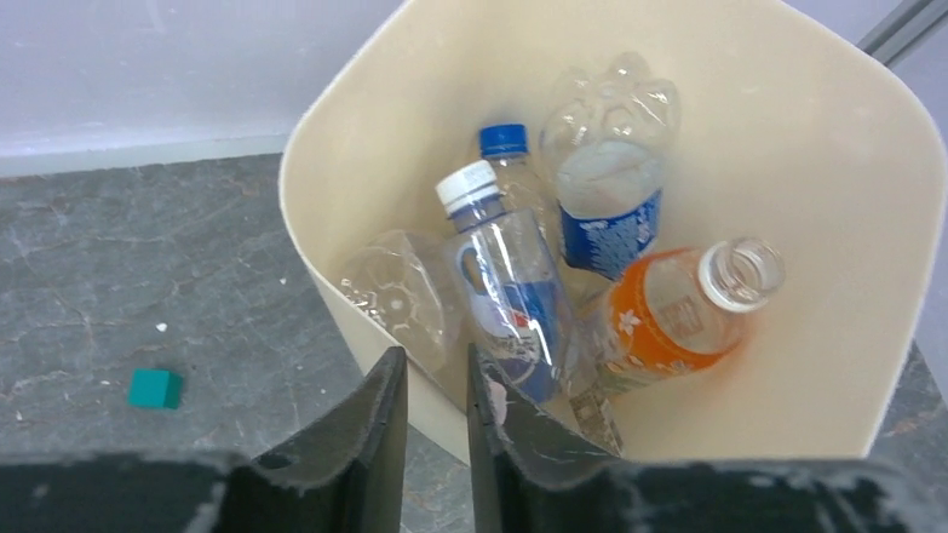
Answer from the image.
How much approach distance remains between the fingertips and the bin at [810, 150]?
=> 10.6 centimeters.
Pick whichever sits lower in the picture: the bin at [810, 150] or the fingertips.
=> The fingertips.
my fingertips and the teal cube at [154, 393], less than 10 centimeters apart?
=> No.
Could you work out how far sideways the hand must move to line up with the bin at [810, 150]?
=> Right: 16.0 centimeters.
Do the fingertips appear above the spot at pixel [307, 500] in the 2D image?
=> Yes.
